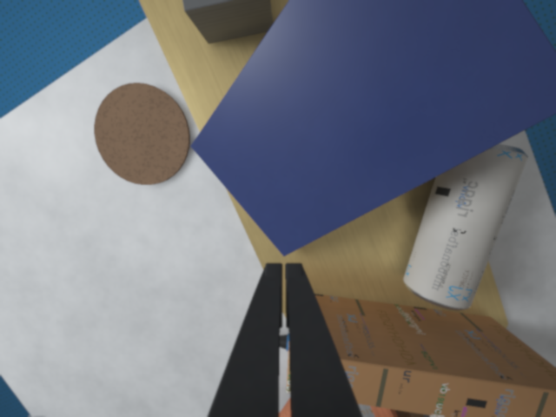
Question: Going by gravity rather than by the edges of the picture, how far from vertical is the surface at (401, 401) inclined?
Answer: 90°

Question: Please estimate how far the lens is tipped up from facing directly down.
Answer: 11°

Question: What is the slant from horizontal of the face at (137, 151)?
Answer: 0°

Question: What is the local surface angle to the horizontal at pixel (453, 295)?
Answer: 7°

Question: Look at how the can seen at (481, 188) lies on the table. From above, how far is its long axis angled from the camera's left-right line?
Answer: 79°

